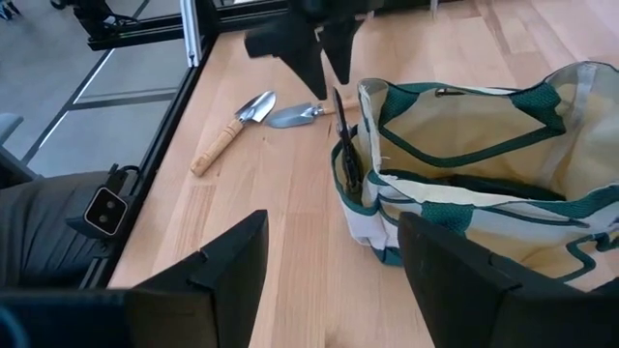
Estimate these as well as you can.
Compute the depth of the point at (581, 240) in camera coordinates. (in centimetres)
16.9 centimetres.
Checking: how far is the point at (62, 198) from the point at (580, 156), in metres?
0.848 metres.
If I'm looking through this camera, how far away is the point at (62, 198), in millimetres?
667 millimetres.
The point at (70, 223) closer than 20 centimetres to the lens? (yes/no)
No.
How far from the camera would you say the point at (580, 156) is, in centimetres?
21.8 centimetres.
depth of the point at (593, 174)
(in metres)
0.209 metres.
